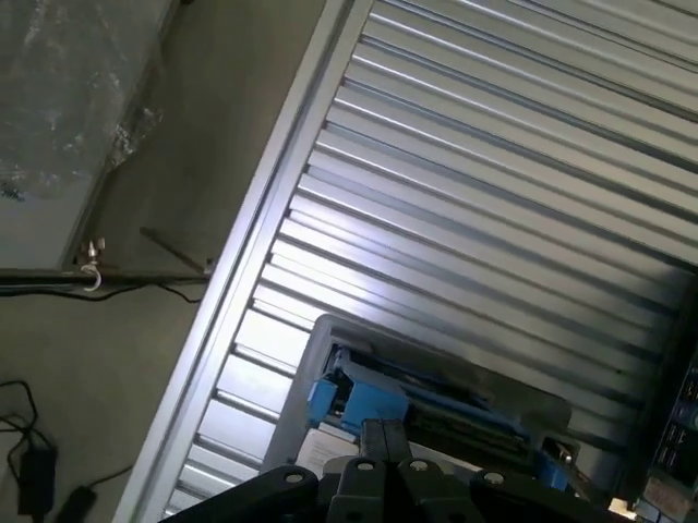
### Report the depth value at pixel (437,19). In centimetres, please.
Approx. 36.0cm

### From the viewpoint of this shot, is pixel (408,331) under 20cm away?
No

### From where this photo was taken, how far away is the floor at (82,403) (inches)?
Approx. 46.4in

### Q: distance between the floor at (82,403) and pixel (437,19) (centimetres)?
Approx. 129.6cm

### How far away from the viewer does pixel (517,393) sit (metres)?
Approx. 0.337m

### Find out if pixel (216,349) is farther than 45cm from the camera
No

